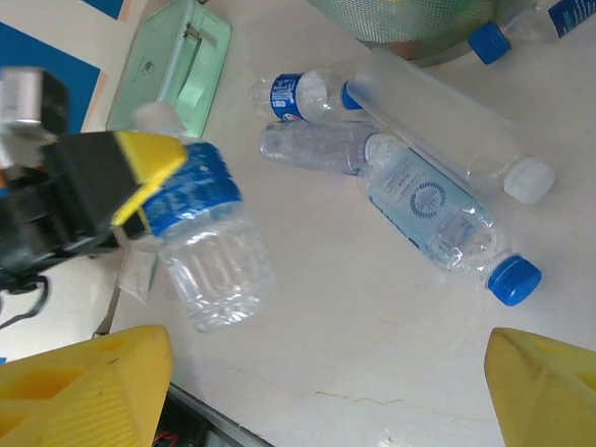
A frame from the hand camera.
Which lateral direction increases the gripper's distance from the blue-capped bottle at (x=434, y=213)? left
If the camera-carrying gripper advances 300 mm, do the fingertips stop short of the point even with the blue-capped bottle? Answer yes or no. no
